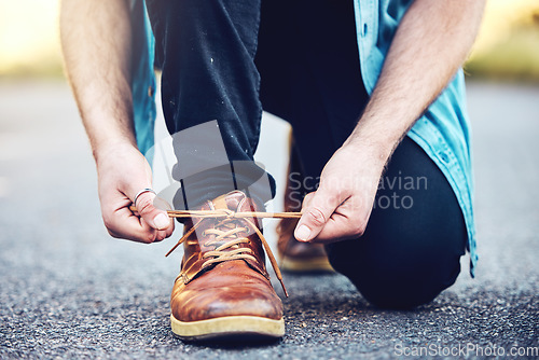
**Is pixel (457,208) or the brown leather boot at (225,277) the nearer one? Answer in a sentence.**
The brown leather boot at (225,277) sits closer.

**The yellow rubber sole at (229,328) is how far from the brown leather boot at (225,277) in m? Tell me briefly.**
Somewhere around 0.06 m.

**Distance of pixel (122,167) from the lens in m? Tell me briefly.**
About 0.87 m from the camera.

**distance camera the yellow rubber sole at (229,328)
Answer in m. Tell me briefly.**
About 0.80 m.

